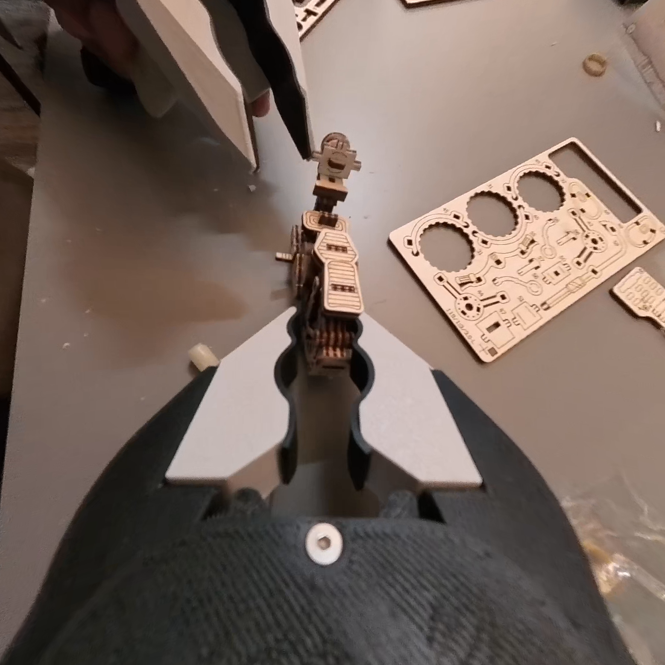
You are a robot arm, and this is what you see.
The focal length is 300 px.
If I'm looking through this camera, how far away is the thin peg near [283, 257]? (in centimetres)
15.6 cm
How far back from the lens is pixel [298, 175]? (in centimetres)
18.8 cm
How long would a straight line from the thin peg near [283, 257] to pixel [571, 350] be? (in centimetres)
16.6 cm
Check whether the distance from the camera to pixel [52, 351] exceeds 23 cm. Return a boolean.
false
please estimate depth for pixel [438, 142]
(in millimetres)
209 mm
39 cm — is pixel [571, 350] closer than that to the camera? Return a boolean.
true
